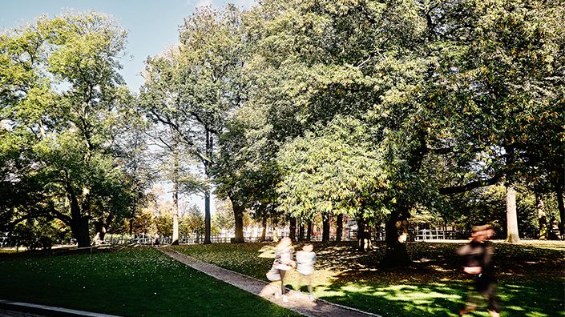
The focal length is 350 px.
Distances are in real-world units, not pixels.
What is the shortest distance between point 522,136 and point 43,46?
36332 millimetres

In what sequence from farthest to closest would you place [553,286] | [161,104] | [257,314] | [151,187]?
[151,187] > [161,104] > [553,286] > [257,314]

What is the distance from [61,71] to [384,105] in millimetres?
29441

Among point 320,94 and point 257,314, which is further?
point 320,94

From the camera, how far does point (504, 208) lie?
3772cm

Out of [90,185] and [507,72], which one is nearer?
[507,72]

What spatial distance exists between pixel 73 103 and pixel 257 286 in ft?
94.3

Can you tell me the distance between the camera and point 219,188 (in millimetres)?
30359

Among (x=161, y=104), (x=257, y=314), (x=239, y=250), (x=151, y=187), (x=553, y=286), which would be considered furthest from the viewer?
(x=151, y=187)

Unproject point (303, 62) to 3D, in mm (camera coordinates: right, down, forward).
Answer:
(1085, -5028, 18125)

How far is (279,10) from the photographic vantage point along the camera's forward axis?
28.6m

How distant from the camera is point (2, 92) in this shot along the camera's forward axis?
28375 millimetres

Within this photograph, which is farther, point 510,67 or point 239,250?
point 239,250

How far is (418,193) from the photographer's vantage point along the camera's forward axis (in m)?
12.9

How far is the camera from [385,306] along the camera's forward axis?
9.33 metres

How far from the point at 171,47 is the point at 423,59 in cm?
3541

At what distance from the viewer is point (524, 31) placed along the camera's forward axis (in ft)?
40.2

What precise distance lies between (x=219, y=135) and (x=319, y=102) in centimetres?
2188

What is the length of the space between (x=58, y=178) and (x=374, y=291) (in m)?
28.1

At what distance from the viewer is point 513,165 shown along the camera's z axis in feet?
38.3

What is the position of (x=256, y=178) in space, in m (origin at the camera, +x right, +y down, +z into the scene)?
(-1.53, 1.14, 20.17)

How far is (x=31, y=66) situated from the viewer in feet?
99.2

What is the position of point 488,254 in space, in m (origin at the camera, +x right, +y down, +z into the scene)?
(4.31, 2.02, 7.28)
